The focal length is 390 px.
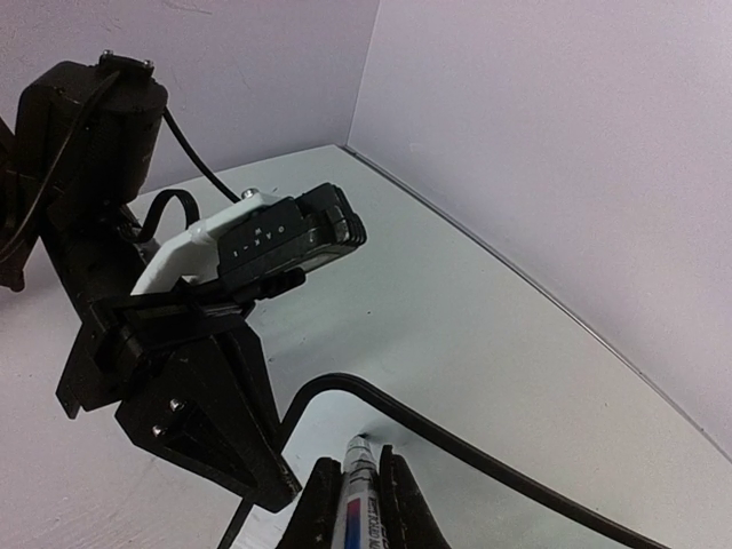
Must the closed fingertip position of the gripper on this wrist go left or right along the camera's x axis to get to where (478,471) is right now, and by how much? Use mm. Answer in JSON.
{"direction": "right", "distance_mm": 40}

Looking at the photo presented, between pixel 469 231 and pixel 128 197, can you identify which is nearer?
pixel 128 197

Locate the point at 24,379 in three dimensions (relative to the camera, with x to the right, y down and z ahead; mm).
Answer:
(-325, 100, 279)

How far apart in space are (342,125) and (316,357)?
529mm

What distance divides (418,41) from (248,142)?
0.334 meters

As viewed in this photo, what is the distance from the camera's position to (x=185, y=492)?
0.260m

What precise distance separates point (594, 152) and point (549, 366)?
0.288 meters

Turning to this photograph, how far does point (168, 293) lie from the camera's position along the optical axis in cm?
15.7

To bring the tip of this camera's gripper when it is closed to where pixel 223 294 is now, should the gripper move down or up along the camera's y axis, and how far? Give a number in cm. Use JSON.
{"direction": "up", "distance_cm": 4.3}

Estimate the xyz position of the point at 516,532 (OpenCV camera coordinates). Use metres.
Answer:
(0.060, 0.096, 0.119)

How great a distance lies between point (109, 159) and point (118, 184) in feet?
0.053

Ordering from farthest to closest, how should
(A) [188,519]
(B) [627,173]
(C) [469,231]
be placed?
(C) [469,231]
(B) [627,173]
(A) [188,519]

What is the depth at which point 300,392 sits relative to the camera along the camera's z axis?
5.74 inches

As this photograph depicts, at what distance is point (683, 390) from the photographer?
1.412 ft

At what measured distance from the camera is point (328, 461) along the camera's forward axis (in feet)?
0.295

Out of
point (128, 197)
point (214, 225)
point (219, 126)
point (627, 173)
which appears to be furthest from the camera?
point (219, 126)

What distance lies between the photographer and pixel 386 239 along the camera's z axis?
554 mm

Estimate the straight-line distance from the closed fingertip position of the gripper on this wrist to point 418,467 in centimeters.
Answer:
4.5

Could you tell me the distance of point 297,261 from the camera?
13.5cm

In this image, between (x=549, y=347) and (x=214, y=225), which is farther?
(x=549, y=347)

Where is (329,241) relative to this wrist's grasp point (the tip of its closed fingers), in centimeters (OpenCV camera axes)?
(-1.2, -6.3, 3.6)

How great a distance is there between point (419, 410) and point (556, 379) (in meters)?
0.189

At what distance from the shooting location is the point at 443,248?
564mm

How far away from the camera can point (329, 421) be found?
142mm

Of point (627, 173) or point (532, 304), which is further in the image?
point (532, 304)

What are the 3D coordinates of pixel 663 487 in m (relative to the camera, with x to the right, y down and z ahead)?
(0.363, 0.251, 0.321)

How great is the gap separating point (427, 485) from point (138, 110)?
0.631 feet
